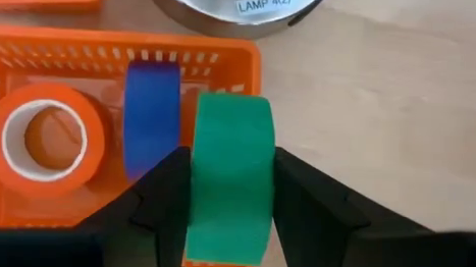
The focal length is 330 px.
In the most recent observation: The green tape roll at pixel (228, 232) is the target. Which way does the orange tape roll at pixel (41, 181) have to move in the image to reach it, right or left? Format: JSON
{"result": "right"}

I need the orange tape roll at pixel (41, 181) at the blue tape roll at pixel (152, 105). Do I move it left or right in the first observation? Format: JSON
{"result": "right"}

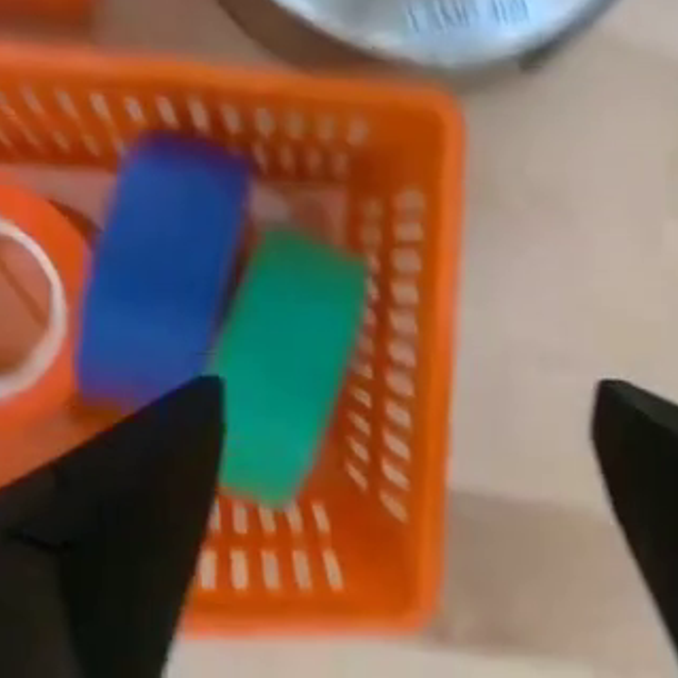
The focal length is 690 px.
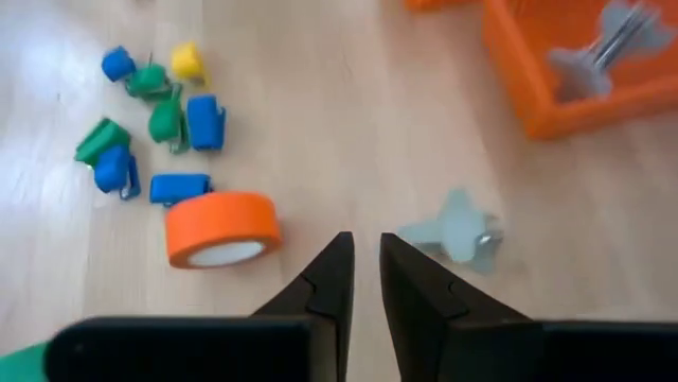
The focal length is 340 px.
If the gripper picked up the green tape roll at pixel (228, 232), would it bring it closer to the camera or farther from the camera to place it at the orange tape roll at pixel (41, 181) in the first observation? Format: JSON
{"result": "farther"}

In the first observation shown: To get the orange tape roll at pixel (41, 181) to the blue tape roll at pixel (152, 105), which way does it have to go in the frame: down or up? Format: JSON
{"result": "up"}

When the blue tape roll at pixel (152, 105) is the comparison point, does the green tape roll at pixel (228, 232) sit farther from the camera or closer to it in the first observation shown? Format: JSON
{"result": "closer"}

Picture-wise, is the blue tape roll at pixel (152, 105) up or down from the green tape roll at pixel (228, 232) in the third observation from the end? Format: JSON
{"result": "up"}

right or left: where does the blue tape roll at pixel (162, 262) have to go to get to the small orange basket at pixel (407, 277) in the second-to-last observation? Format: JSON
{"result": "right"}

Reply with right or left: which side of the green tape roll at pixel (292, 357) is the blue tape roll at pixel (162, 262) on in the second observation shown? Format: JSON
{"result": "left"}

